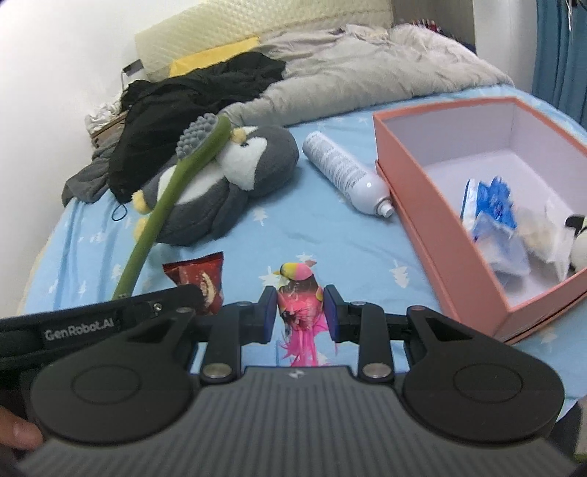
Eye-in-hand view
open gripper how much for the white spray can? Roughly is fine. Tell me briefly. The white spray can is approximately 5 cm in width.
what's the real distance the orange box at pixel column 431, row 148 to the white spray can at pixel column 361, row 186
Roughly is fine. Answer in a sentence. As the crow flies, the orange box at pixel column 431, row 148 to the white spray can at pixel column 361, row 186 is 16 cm.
